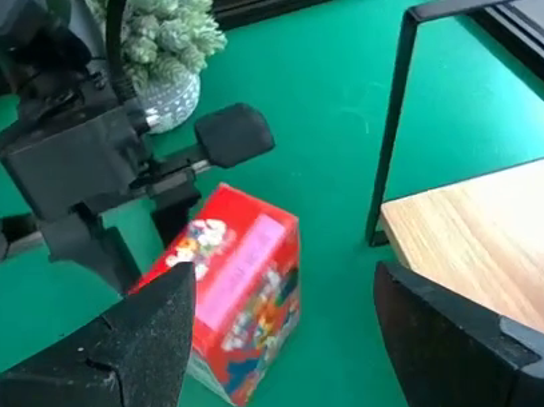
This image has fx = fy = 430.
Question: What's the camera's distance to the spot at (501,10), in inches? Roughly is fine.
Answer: 17 inches from the camera.

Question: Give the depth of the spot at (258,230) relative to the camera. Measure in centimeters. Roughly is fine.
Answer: The camera is 19 centimeters from the spot at (258,230).

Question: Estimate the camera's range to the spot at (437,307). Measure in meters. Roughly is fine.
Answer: 0.08 meters.

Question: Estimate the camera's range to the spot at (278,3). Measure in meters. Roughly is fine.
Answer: I'd estimate 0.49 meters.

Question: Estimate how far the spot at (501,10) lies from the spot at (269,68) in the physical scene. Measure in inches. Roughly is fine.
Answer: Best guess: 9 inches.

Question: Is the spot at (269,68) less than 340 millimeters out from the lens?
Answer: no

